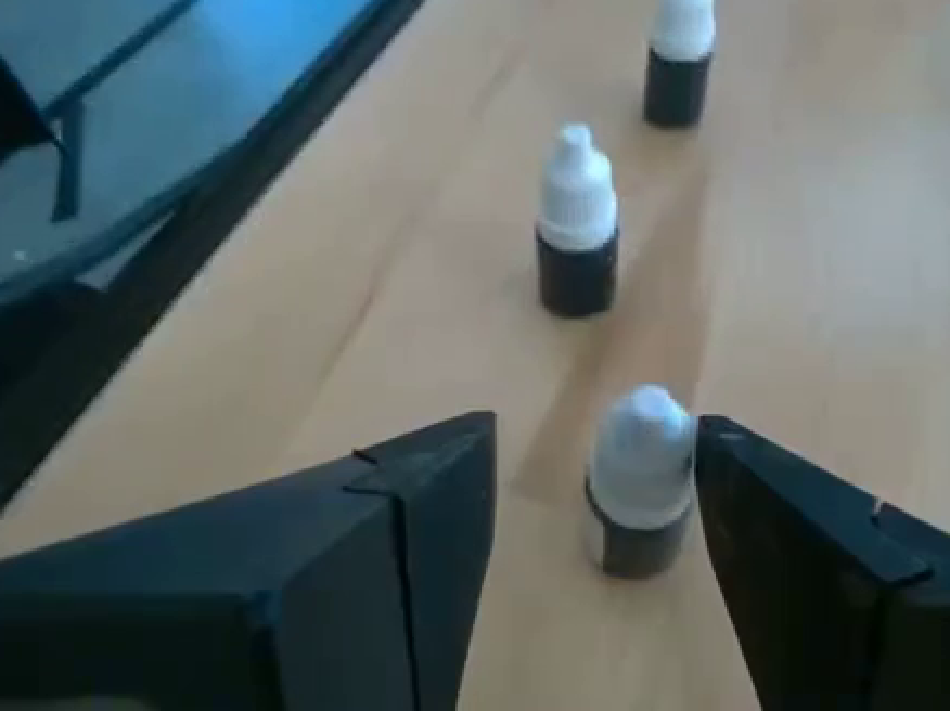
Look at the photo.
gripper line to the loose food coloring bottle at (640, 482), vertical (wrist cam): down by 0.6 cm
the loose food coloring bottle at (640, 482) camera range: 11.1 cm
